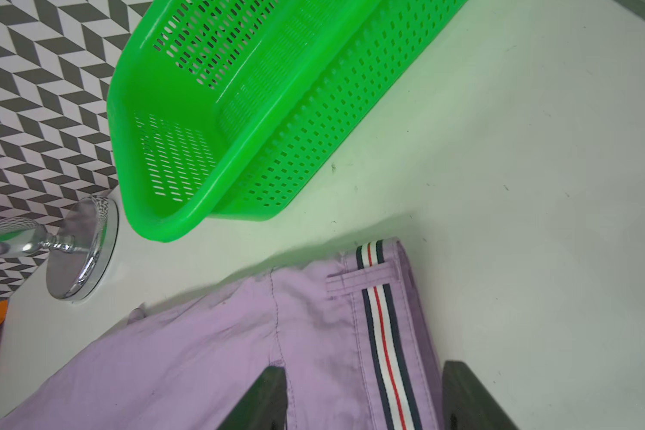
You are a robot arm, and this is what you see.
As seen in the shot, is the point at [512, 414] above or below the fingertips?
below

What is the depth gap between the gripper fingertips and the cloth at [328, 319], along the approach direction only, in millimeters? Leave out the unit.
88

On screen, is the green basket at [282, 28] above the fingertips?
yes

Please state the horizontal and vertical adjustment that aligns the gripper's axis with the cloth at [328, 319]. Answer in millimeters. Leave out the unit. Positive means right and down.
[-9, 73]

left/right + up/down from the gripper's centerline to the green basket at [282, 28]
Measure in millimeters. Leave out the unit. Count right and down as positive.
[-66, -107]

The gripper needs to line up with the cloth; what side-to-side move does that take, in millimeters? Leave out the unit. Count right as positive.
-9

